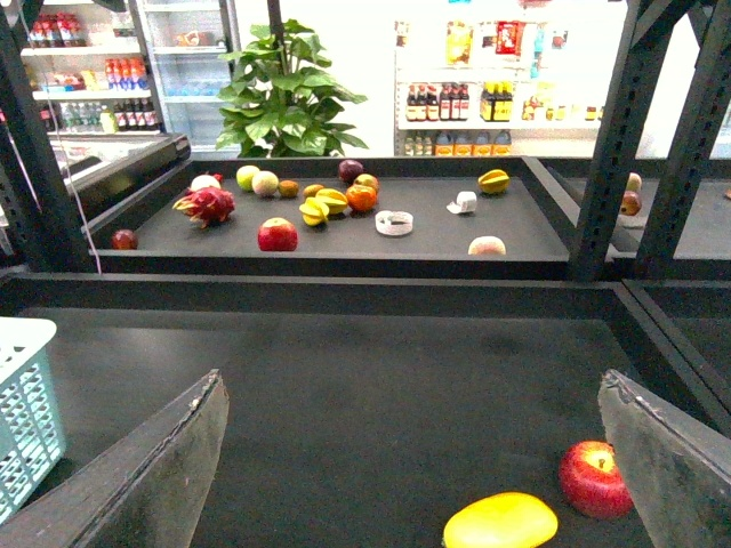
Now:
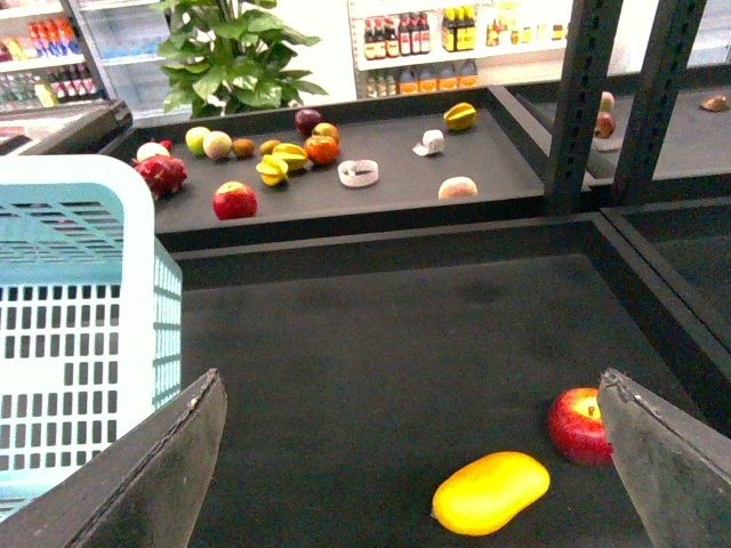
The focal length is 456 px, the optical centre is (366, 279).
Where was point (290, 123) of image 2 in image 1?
[333, 171]
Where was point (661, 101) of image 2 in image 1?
[684, 187]
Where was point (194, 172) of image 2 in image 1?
[241, 206]
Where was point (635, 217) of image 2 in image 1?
[655, 290]
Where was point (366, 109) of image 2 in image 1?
[405, 165]
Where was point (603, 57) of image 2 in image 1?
[632, 143]
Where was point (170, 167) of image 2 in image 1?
[221, 198]
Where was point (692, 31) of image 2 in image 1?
[715, 129]
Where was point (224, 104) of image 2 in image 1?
[271, 147]
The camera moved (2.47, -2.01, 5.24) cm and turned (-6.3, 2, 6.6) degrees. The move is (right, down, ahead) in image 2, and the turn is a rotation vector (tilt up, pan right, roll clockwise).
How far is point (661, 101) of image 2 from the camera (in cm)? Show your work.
Same point in image 1: (684, 187)
Lens distortion: small
With the camera's turn undone = (684, 187) rotated by (6.3, -2, -6.6) degrees = (655, 100)
Shift in x = 655 - 661 = -6 px, too small to triangulate
Depth ≈ 69.3 cm
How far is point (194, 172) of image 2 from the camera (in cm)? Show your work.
Same point in image 1: (241, 206)
Lens distortion: small
With the camera's turn undone = (241, 206) rotated by (6.3, -2, -6.6) degrees = (210, 169)
Shift in x = 210 - 194 = 16 px
Pixels from centre = 210 - 366 = -156 px
Depth = (focal length · move right - pixels from centre · move ahead) / shift = (456 · 2.47 - (-156) · 5.24) / 16 = (1126.32 - (-817.44)) / 16 = 1943.76 / 16 = 121.5 cm
